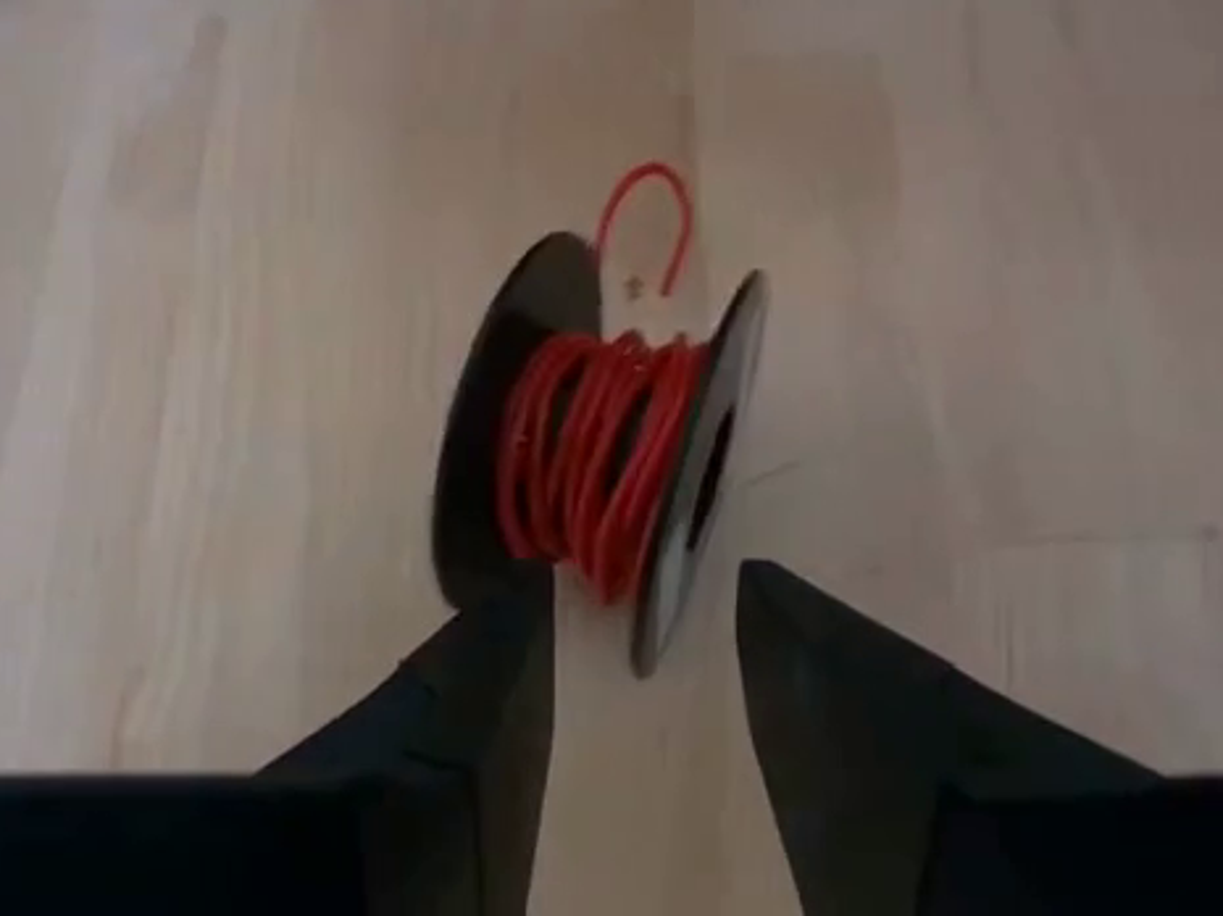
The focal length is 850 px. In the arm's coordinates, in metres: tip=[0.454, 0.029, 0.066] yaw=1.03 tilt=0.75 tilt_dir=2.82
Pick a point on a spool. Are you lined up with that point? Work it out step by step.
Spool: at (608, 461)
Going straight down, the gripper lands at: (690, 664)
Gap right in the image: about -0.008 m
Gap up in the image: about 0.025 m
Image right, in the arm's axes = (cos(yaw), sin(yaw)) = (cos(1.03), sin(1.03)) = (0.515, 0.857)
Image up, in the arm's axes = (-sin(yaw), cos(yaw)) = (-0.857, 0.515)
Move = gap right * image right + gap up * image up = -0.008 * (0.515, 0.857) + 0.025 * (-0.857, 0.515) = (-0.026, 0.006) m
Goal = tip + move = (0.454, 0.029) + (-0.026, 0.006) = (0.428, 0.035) m
Distance to move = sqrt((-0.026)^2 + 0.006^2) = 0.027 m
Lined up (within 0.02 m)? 0.027 >= 0.02, so no
